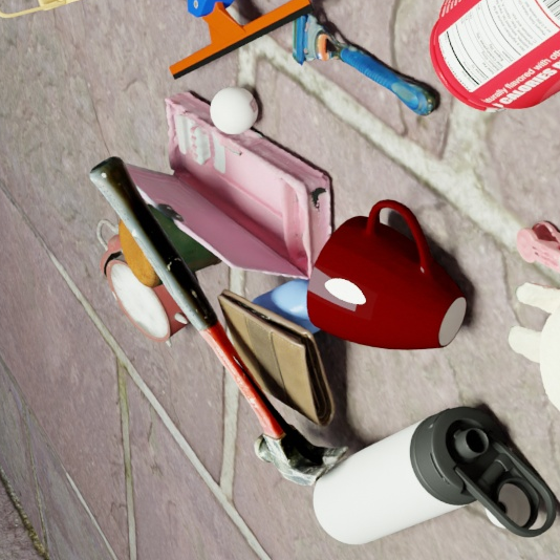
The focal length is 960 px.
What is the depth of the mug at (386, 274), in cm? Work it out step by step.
Edges: (307, 299), (466, 299)
Actual size parallel to the image plane ≈ 10.8 cm
Size in pixels = 466 − 307 = 159 px
Distance = focal length × actual size / size in pixels = 960 × 10.8 / 159 = 65.2 cm
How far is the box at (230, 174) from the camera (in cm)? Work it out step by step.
Edges: (127, 165), (310, 273)
Actual size parallel to the image plane ≈ 18.4 cm
Size in pixels = √((310 − 127)² + (273 − 165)²) = 212 px
Distance = focal length × actual size / size in pixels = 960 × 18.4 / 212 = 83.3 cm
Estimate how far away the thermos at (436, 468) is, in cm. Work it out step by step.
Edges: (312, 503), (554, 492)
Actual size parallel to the image plane ≈ 18.4 cm
Size in pixels = √((554 − 312)² + (503 − 492)²) = 242 px
Distance = focal length × actual size / size in pixels = 960 × 18.4 / 242 = 73.0 cm
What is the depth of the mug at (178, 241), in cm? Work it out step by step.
Edges: (136, 277), (203, 246)
Actual size parallel to the image plane ≈ 7.7 cm
Size in pixels = √((203 − 136)² + (277 − 246)²) = 74 px
Distance = focal length × actual size / size in pixels = 960 × 7.7 / 74 = 99.9 cm
